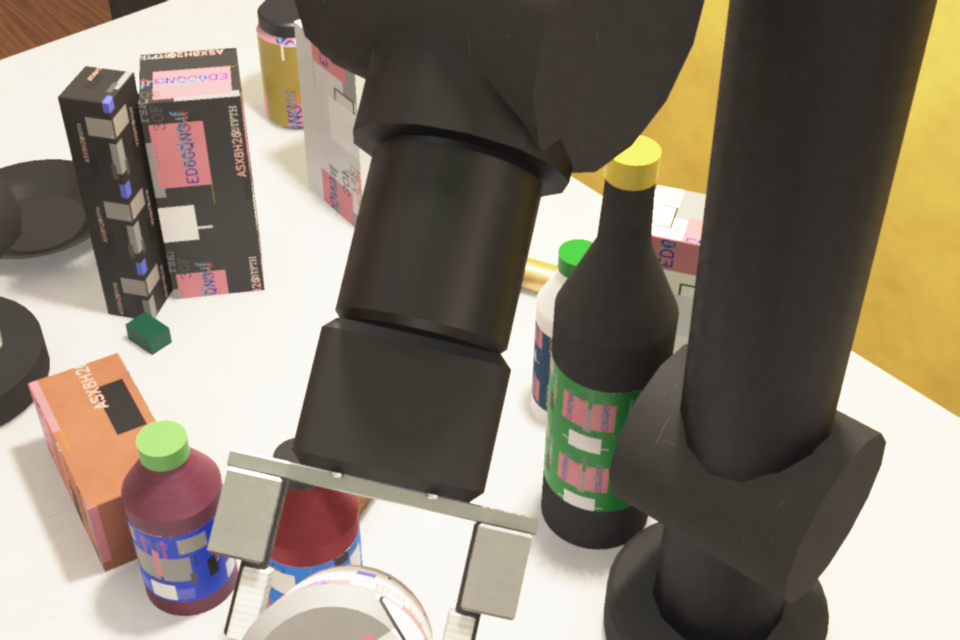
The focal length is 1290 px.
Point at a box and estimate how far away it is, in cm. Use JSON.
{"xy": [117, 189], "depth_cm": 96.5}
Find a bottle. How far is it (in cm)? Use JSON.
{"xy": [605, 356], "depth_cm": 76.4}
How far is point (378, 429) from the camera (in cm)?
44.5
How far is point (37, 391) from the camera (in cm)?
89.7
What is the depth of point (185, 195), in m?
1.007
